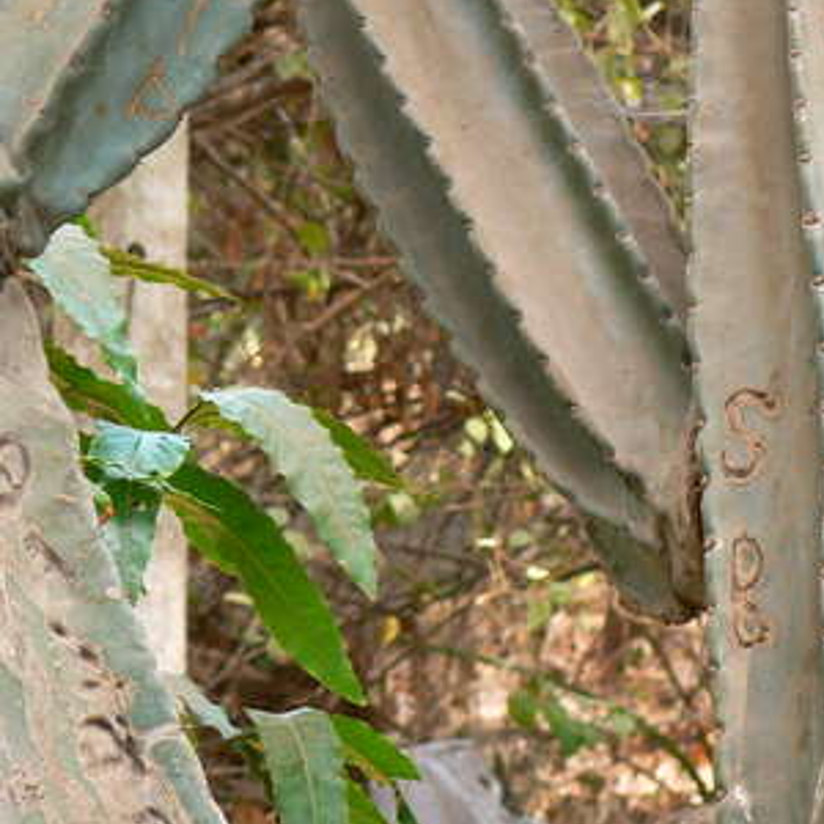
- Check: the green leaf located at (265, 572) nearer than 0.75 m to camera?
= No.
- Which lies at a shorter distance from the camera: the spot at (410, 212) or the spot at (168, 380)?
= spot at (410, 212)
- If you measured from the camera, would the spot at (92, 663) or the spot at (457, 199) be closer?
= spot at (92, 663)
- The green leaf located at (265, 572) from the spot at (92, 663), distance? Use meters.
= 0.59
